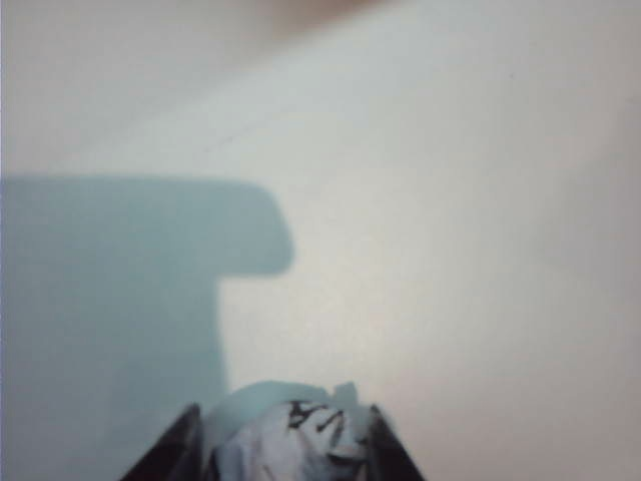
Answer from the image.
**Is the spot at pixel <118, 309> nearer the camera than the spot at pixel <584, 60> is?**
yes

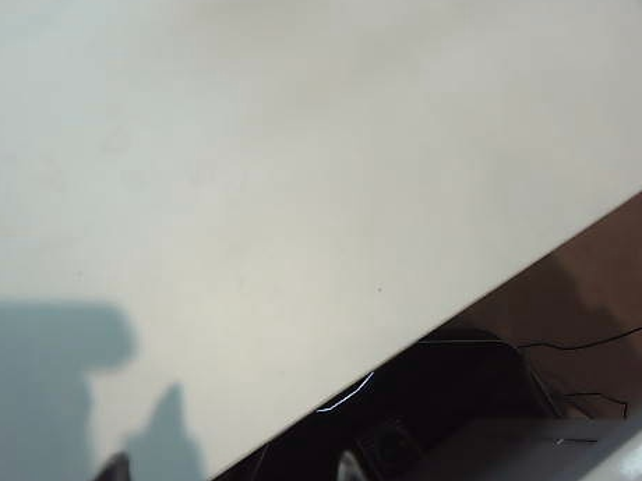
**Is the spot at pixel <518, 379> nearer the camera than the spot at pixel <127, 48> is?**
no

